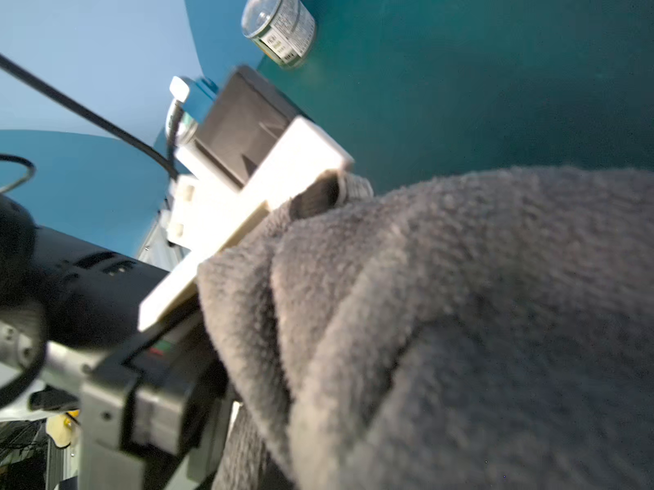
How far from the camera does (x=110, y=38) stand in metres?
0.342

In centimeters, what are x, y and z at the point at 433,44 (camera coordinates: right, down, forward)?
(9.8, -17.2, 24.4)

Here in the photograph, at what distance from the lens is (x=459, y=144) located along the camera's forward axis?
0.709 feet

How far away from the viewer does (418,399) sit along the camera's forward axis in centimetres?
4.7

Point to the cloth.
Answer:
(486, 318)

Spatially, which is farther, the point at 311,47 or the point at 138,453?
the point at 311,47

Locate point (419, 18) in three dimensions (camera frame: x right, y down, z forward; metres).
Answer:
(0.090, -0.205, 0.257)

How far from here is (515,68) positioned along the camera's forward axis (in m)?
0.199

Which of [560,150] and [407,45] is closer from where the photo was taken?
[560,150]

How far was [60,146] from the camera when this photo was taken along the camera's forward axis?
397 mm

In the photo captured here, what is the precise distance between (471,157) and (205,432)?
0.225 m

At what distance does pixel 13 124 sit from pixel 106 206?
0.156m

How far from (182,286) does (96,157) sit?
48.1 centimetres

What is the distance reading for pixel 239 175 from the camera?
0.088 m

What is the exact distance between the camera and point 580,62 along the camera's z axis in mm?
176

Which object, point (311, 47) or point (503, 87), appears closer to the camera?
point (503, 87)

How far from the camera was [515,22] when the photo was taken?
8.04 inches

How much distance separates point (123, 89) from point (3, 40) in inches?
4.44
